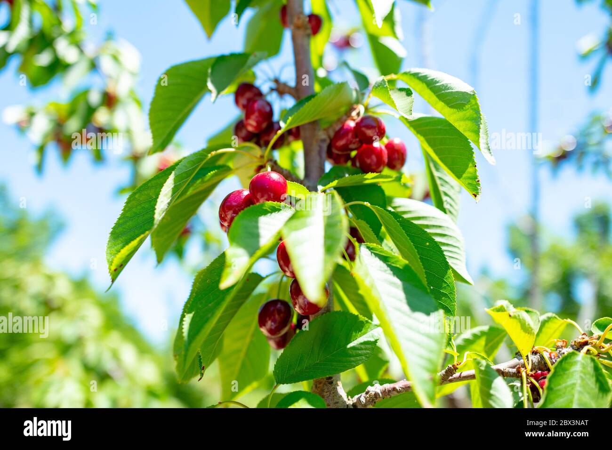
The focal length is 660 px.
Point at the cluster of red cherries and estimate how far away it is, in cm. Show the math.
Position in the image: (366, 146)
Edge pixels: (332, 139), (406, 154)
Apparent size = sqrt((406 - 332)**2 + (154 - 139)**2) = 76 px
Real size ~ 5.8 cm
Distance = focal length * real size / apparent size = 660 * 5.8 / 76 = 50.4 cm
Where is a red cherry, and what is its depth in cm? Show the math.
Position in the image: (303, 301)
Edge pixels: (289, 290), (320, 309)
Apparent size = sqrt((320 - 289)**2 + (309 - 290)**2) = 36 px
Real size ~ 2.4 cm
Distance = focal length * real size / apparent size = 660 * 2.4 / 36 = 44.0 cm
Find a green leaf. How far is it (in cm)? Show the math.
Position in the image: (404, 316)
Edge pixels: (369, 244), (433, 403)
Apparent size = sqrt((433 - 369)**2 + (403 - 244)**2) = 171 px
Real size ~ 8.8 cm
Distance = focal length * real size / apparent size = 660 * 8.8 / 171 = 34.0 cm
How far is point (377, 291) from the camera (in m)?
0.343
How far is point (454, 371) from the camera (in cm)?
42.1
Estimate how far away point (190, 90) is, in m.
0.556
